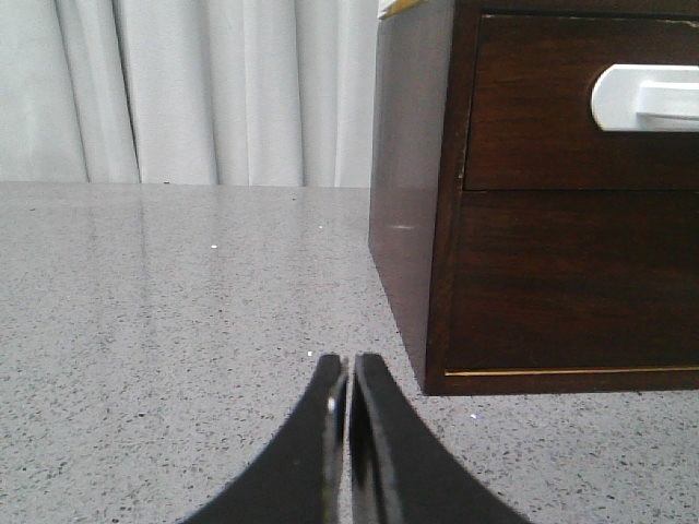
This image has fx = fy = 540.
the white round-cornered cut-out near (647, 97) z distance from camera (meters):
0.25
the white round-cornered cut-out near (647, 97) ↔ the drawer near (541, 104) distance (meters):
0.05
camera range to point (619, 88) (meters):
0.25
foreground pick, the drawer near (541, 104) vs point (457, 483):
point (457, 483)
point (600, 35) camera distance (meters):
0.25
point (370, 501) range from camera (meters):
0.08
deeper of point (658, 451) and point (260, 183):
point (260, 183)
